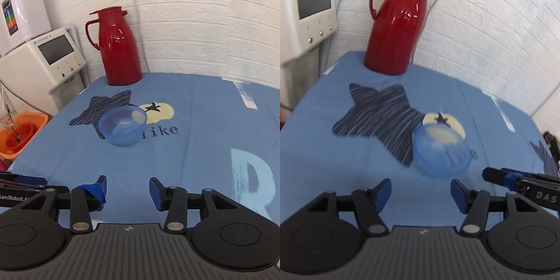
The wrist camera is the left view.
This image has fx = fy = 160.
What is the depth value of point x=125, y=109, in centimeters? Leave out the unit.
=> 36.5
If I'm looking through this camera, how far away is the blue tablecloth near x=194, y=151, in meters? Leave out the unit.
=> 0.297
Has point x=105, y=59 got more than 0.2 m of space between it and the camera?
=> yes
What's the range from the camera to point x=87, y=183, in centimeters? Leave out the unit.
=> 27.5
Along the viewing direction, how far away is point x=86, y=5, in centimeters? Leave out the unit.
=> 45.8
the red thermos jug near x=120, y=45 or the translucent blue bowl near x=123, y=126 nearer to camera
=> translucent blue bowl
